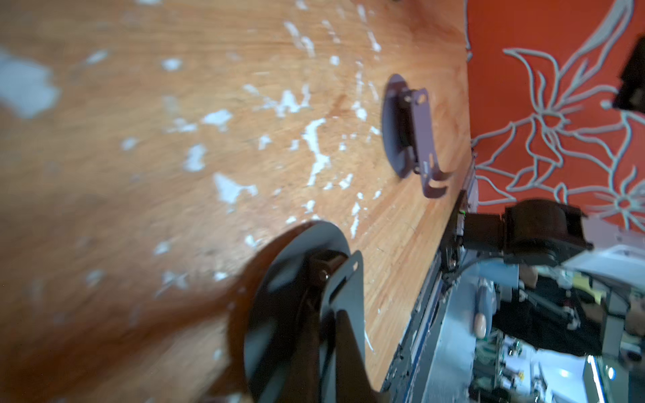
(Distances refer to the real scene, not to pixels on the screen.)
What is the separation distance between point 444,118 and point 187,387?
0.39 metres

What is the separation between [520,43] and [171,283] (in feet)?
2.09

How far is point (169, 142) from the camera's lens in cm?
7.1

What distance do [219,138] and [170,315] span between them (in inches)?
2.25

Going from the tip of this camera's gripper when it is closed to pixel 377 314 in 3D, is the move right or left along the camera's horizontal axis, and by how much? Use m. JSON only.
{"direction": "right", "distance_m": 0.043}

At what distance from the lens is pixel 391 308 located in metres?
0.21

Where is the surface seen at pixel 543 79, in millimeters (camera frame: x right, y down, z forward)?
(432, -216, 448)

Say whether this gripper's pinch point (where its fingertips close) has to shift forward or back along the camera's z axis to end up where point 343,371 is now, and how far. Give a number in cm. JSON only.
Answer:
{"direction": "back", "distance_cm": 3.1}

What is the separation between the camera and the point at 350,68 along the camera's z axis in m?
0.14

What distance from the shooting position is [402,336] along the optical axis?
23.1 centimetres

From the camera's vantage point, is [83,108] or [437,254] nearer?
[83,108]

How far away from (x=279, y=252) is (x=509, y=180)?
2.209ft

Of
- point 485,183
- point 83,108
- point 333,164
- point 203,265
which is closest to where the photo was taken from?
point 83,108

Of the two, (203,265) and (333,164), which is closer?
(203,265)

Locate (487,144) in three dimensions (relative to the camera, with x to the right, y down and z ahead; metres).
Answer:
(0.389, -0.115, 0.546)

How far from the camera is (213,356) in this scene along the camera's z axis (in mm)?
83

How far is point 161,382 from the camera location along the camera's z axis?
0.229ft

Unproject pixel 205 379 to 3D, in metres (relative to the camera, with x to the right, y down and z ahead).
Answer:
(-0.043, 0.062, 0.080)

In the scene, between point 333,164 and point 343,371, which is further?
point 333,164

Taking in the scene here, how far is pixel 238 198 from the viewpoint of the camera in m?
0.09

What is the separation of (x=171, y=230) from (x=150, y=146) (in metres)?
0.03

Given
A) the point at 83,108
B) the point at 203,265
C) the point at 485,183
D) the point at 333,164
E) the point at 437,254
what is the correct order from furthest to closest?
the point at 485,183
the point at 437,254
the point at 333,164
the point at 203,265
the point at 83,108

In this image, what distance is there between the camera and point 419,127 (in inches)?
7.52

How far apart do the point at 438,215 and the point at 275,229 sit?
276 millimetres

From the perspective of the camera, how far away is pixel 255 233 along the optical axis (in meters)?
0.10

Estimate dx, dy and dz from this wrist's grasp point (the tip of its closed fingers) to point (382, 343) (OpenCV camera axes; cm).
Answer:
(4.9, 7.1, 10.2)

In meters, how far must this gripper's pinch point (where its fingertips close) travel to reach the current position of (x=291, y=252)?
0.03
